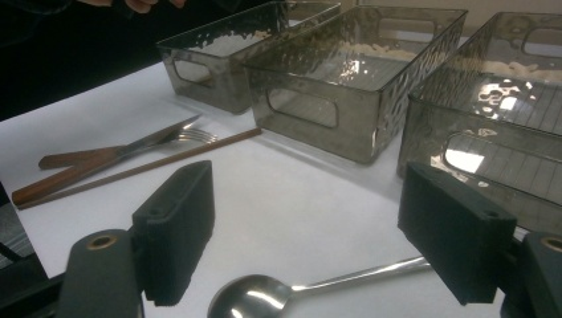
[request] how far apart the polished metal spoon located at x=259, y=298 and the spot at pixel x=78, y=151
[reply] Around 289 mm, point to point.
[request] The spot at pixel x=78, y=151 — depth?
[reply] That's 338 mm.
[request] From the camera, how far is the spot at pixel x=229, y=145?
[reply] 323 mm.
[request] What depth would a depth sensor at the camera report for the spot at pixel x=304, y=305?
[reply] Maybe 179 mm.
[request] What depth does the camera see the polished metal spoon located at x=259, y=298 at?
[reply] 184 mm, roughly.
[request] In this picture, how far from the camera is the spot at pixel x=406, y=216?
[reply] Looks like 94 mm.
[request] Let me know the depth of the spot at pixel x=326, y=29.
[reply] It's about 411 mm away.
